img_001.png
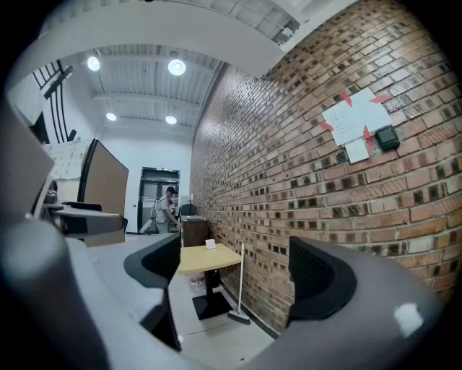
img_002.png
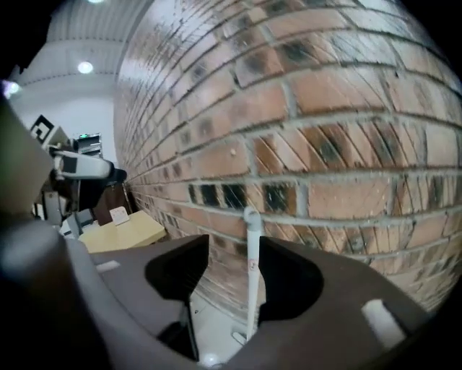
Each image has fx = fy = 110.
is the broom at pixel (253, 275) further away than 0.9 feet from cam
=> no
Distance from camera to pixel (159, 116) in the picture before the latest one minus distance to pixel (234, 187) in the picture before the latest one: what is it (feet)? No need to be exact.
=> My estimate is 11 feet.
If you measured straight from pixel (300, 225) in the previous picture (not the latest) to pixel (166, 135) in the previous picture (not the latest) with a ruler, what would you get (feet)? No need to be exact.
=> Best guess: 23 feet.
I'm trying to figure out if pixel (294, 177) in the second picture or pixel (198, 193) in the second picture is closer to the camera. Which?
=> Pixel (294, 177) in the second picture, I think.
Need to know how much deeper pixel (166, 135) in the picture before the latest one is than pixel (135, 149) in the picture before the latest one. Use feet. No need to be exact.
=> By about 3 feet.
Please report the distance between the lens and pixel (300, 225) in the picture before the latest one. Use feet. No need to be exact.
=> Roughly 2 feet.
